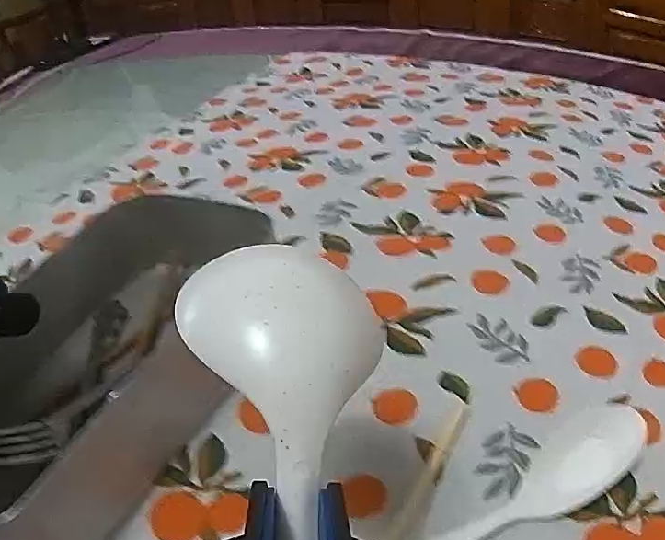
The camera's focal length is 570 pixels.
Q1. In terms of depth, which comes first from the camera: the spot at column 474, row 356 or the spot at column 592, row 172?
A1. The spot at column 474, row 356

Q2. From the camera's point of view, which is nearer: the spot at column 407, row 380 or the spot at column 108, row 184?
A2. The spot at column 407, row 380

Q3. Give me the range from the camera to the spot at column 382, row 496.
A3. Approx. 8.5 in

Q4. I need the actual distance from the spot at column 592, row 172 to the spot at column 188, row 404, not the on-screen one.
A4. Approx. 13.7 in

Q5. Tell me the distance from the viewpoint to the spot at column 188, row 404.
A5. Approx. 9.5 in

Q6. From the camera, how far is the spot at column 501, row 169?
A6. Approx. 16.5 in

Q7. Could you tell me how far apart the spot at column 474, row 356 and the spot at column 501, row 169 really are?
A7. Approx. 7.9 in

